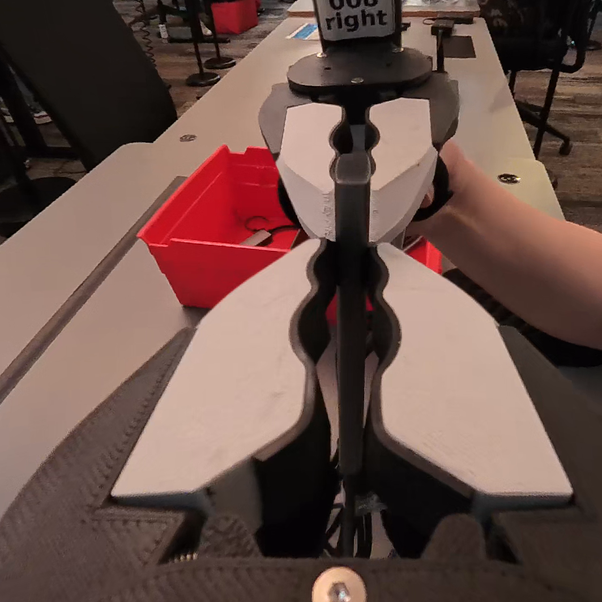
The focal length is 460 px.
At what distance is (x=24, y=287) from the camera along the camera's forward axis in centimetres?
58.7

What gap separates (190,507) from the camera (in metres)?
0.067

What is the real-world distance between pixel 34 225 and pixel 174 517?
0.734m

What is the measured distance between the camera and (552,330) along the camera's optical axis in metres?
0.388

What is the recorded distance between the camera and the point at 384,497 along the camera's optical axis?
76 millimetres

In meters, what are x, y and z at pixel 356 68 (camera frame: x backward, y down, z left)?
(-0.219, -0.116, -0.029)

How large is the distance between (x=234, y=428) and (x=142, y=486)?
1.5 centimetres

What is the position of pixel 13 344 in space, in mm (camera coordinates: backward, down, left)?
(-518, 42, 294)

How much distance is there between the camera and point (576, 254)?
13.73 inches

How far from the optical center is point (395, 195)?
15.6 centimetres

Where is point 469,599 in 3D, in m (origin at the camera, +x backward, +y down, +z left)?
(-0.050, 0.032, -0.019)

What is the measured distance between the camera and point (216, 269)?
1.530 feet

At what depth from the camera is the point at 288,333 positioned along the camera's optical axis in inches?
3.72

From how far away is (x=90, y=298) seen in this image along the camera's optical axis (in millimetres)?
559
